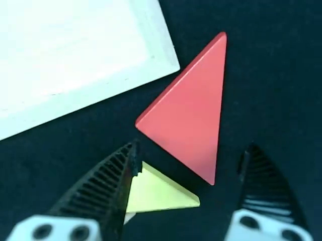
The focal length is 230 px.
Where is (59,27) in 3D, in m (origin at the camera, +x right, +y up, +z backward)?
(-0.050, 0.045, -0.116)

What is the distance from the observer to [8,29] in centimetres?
11.6

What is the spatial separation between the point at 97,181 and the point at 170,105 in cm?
6.2

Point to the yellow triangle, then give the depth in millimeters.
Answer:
(158, 192), 165 millimeters

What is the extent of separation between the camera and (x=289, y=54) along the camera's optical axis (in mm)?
129

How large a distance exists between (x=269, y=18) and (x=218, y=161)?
9.4cm

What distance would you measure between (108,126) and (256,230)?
9.8cm

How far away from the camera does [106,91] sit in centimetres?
13.2

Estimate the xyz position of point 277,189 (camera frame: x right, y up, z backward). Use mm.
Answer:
(47, -29, -91)

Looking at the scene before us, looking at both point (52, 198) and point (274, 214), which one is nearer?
point (274, 214)

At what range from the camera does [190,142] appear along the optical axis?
14.9cm

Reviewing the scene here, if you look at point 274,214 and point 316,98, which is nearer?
point 274,214

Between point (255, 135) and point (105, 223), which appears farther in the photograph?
point (255, 135)

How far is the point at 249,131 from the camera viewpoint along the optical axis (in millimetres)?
150

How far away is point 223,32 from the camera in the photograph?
0.397ft

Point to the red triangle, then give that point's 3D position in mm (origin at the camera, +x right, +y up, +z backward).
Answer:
[191, 121], at (21, -3, -142)

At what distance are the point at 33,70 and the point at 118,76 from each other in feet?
0.150

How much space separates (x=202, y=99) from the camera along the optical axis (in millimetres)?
136

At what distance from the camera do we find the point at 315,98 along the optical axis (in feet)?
0.464
